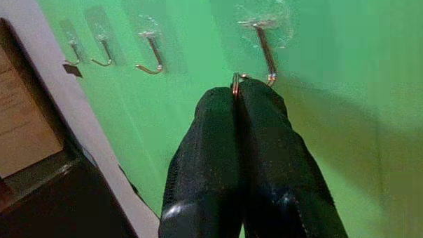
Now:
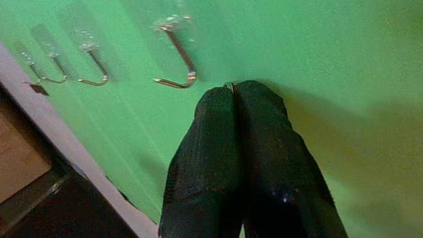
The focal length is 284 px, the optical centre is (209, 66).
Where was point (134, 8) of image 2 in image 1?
[221, 0]
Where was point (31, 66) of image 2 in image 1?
[72, 46]
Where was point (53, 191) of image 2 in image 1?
[63, 171]
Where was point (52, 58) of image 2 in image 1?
[101, 41]
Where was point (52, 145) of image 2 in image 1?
[67, 127]
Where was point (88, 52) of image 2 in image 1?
[147, 39]
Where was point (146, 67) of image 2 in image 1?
[213, 62]
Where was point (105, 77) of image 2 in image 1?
[160, 66]
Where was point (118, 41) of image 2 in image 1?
[187, 32]
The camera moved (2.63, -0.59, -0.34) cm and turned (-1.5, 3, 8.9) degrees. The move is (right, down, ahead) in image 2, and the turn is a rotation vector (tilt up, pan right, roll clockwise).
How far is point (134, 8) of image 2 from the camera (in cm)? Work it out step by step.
Same point in image 1: (221, 0)
Lens distortion: small
Without the rotation = (221, 0) rotated by (1.5, -3, -8.9) degrees = (195, -8)
Parallax in x = 195 − 134 = 61 px
Pixels from centre = 195 − 209 = -14 px
Depth = (focal length × move right − pixels from centre × move ahead) / parallax = (284 × 2.63 − (-14) × (-0.34)) / 61 = (746.92 − 4.76) / 61 = 742.16 / 61 = 12.2 cm
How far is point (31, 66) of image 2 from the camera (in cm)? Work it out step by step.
Same point in image 1: (72, 46)
Lens distortion: small
Without the rotation = (72, 46) rotated by (1.5, -3, -8.9) degrees = (51, 61)
Parallax in x = 51 − 31 = 20 px
Pixels from centre = 51 − 209 = -158 px
Depth = (focal length × move right − pixels from centre × move ahead) / parallax = (284 × 2.63 − (-158) × (-0.34)) / 20 = (746.92 − 53.72) / 20 = 693.2 / 20 = 34.7 cm
